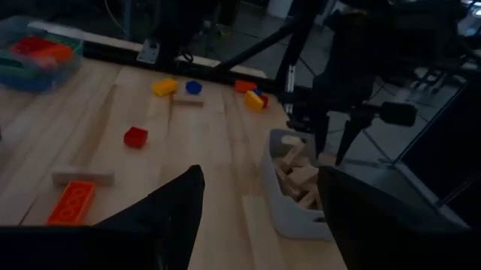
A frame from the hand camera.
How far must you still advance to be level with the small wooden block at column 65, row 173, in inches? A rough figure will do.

Still 8 inches.

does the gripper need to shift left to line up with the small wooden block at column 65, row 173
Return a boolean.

true

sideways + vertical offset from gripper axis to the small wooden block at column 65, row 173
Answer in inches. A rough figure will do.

Go 10 inches to the left and 4 inches down.

